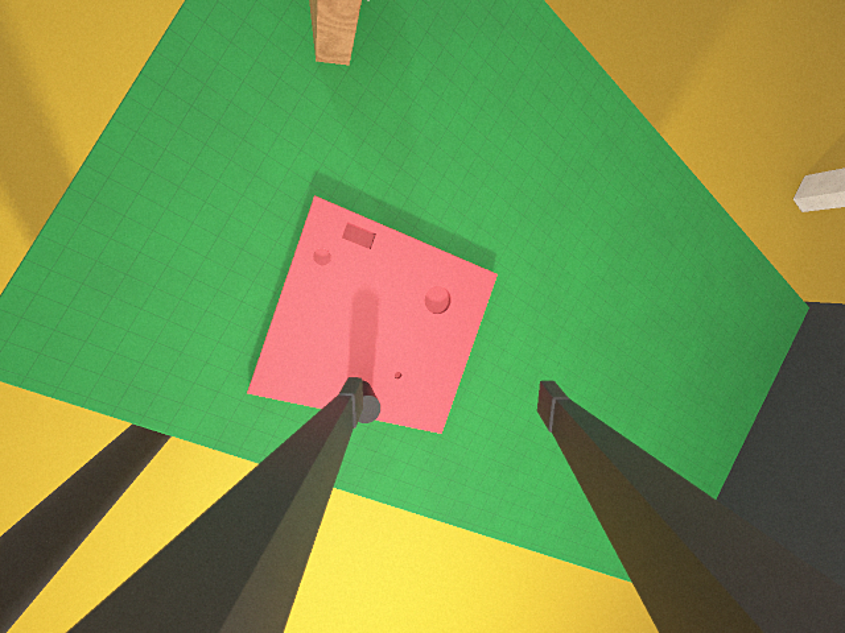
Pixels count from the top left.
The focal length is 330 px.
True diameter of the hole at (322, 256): 1.6 centimetres
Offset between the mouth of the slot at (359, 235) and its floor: 0.9 centimetres
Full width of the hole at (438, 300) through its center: 3.0 centimetres
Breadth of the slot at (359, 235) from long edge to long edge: 1.6 centimetres
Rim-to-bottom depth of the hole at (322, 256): 0.4 centimetres
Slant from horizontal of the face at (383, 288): 0°
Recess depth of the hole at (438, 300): 0.6 centimetres
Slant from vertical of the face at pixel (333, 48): 0°
